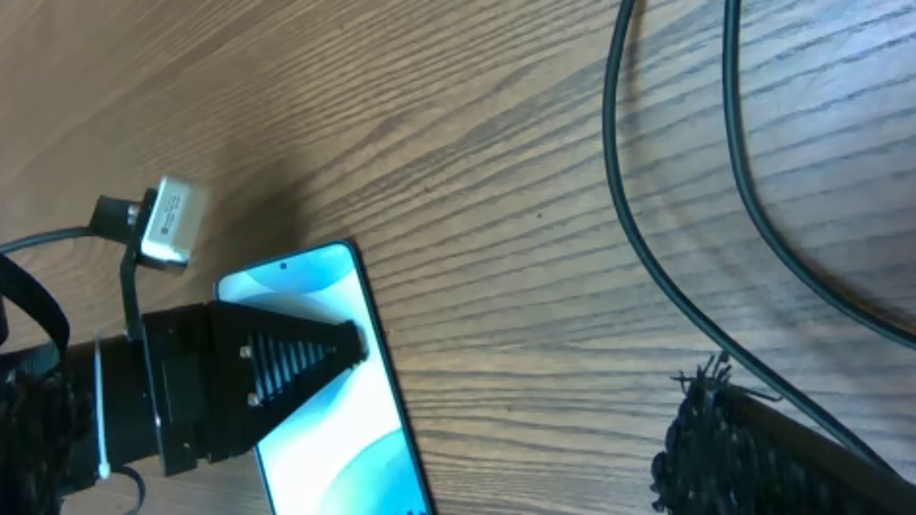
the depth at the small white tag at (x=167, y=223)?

Approximately 0.298m.

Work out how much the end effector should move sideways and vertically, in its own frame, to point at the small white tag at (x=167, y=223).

Move 0.101m left and 0.072m down.

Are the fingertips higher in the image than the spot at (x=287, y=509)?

Yes.

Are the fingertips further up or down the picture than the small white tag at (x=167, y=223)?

In the picture, the fingertips appear further down.

